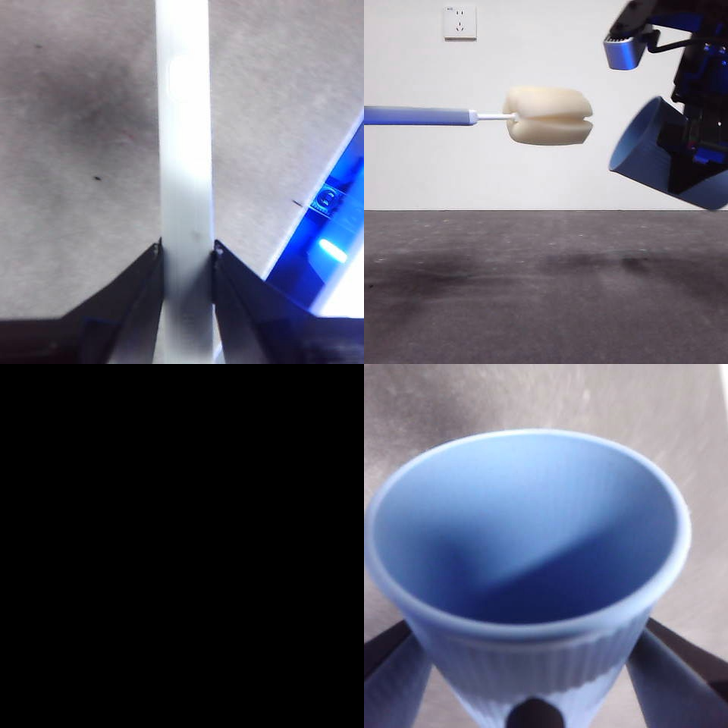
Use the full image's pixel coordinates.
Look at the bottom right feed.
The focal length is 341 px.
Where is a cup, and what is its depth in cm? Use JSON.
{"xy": [524, 553], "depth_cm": 13.2}
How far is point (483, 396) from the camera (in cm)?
25.2
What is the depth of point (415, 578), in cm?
9.7
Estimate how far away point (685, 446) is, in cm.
47.5
